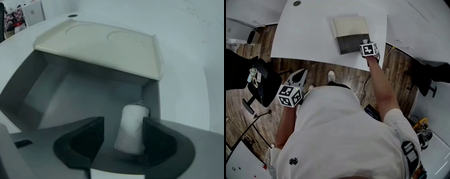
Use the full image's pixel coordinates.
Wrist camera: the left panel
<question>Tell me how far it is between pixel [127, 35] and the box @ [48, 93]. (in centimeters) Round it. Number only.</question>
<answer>19</answer>
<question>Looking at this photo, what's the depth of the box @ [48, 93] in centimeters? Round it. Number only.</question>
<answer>15</answer>
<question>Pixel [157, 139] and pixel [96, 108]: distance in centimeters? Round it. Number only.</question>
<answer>10</answer>
